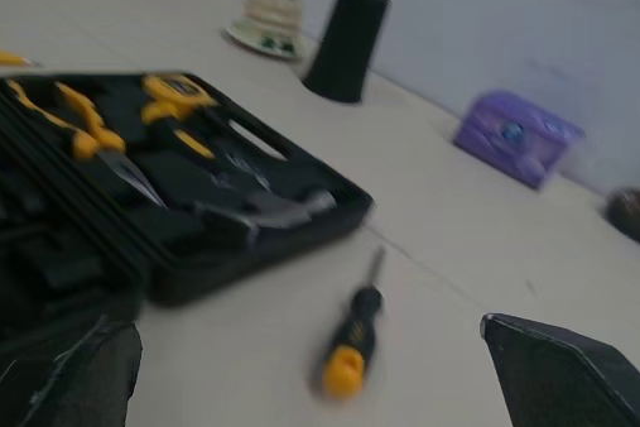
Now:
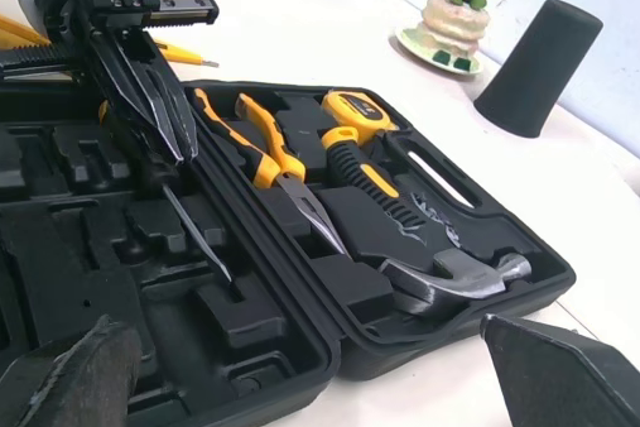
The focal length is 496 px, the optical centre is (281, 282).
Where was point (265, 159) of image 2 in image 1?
[81, 135]
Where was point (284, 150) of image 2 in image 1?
[102, 127]
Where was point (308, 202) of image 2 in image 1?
[125, 167]
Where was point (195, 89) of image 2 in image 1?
[7, 81]
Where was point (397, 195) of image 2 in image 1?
[210, 154]
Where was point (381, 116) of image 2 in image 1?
[199, 93]
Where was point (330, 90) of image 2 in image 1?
[149, 75]
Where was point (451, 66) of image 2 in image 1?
[277, 50]
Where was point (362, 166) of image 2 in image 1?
[178, 133]
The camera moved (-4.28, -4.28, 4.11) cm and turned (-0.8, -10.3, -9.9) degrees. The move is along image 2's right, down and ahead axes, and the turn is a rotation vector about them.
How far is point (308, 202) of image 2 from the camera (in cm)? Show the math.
Same point in image 1: (125, 167)
Lens distortion: small
Without the rotation = (125, 167) rotated by (0.8, 10.3, 9.9) degrees = (240, 147)
Shift in x = 240 - 308 = -68 px
Pixels from centre = 240 - 281 = -41 px
Depth = (focal length · move right - pixels from centre · move ahead) / shift = (496 · (-4.28) - (-41) · 4.11) / (-68) = (-2122.88 - (-168.51)) / (-68) = -1954.37 / (-68) = 28.7 cm
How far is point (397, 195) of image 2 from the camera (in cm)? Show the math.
Same point in image 1: (210, 154)
Lens distortion: small
Without the rotation = (210, 154) rotated by (0.8, 10.3, 9.9) degrees = (323, 145)
Shift in x = 323 - 397 = -74 px
Pixels from centre = 323 - 281 = 42 px
Depth = (focal length · move right - pixels from centre · move ahead) / shift = (496 · (-4.28) - 42 · 4.11) / (-74) = (-2122.88 - 172.62) / (-74) = -2295.5 / (-74) = 31.0 cm
